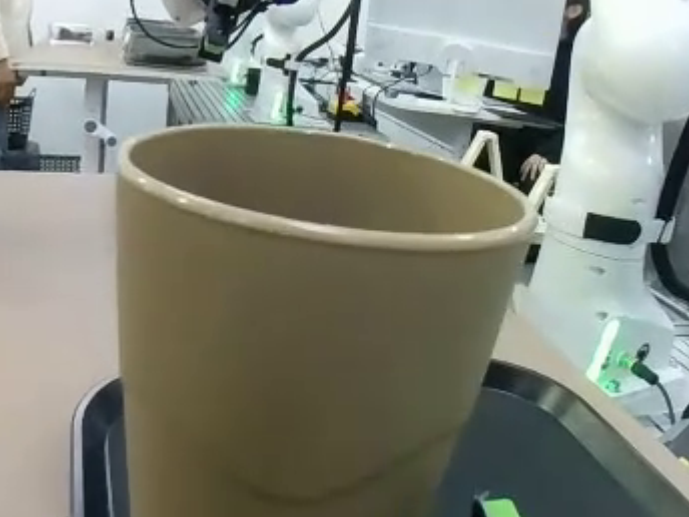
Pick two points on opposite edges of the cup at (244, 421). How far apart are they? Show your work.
Real size ≈ 6.8 cm
Endpoints: (123, 381), (437, 486)
Apparent size = √((437 - 123)² + (486 - 381)²) = 331 px
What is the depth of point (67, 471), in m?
0.292
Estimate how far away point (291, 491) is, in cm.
13.0
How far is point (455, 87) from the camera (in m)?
2.163
